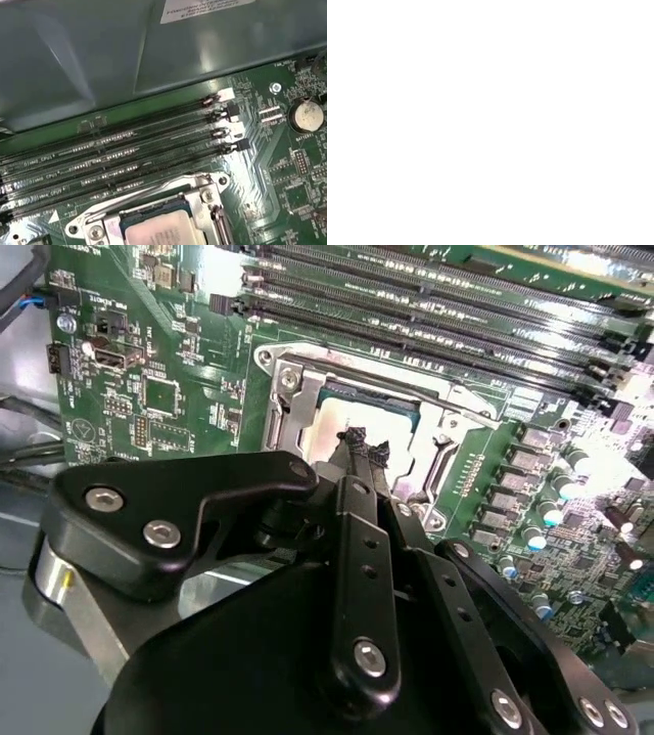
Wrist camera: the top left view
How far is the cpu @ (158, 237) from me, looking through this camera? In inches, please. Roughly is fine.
Roughly 7 in.
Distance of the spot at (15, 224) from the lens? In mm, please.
Roughly 170 mm.
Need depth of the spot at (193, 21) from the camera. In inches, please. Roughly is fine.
Roughly 4 in.
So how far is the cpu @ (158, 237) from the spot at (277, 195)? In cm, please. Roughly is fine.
Roughly 8 cm.
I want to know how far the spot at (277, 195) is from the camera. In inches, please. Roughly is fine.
Roughly 8 in.
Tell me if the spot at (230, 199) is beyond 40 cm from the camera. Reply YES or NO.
NO.
